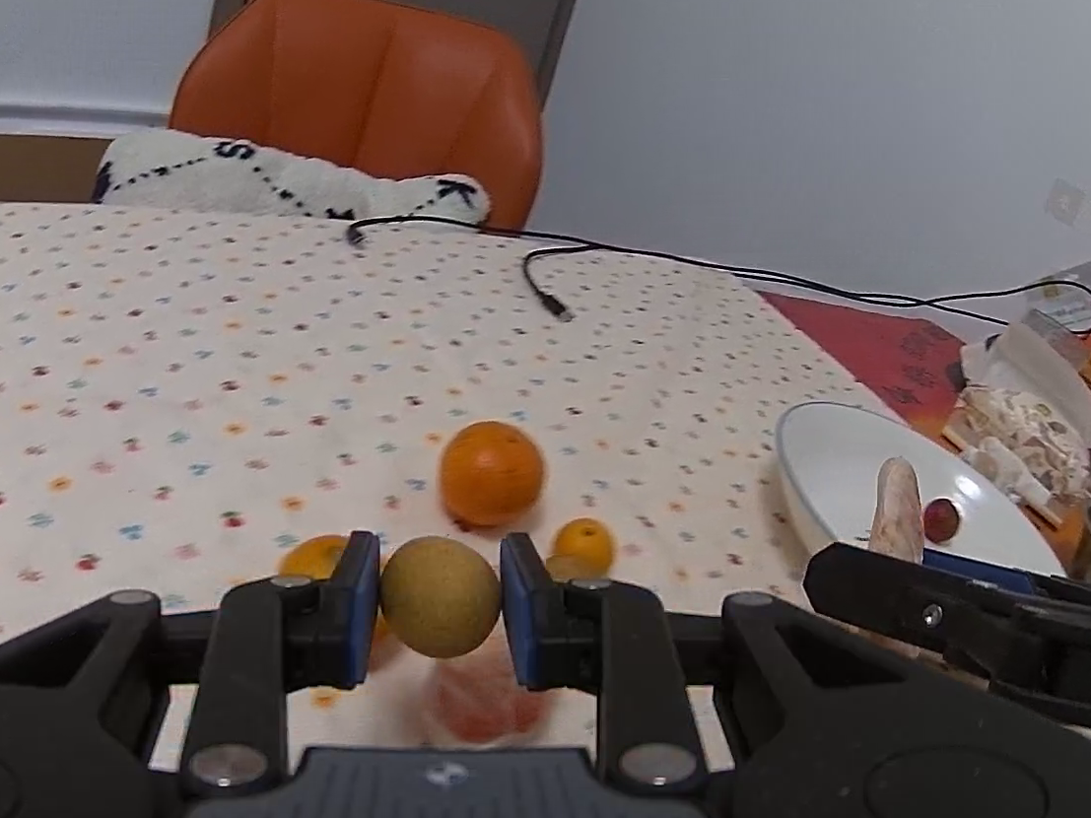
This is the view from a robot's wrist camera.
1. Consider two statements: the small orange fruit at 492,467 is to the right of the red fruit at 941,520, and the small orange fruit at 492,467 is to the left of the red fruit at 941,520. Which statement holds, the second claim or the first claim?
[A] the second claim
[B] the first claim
A
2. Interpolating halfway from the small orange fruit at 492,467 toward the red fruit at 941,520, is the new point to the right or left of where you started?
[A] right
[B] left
A
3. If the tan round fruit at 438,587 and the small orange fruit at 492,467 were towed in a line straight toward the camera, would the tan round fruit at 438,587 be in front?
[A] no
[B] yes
B
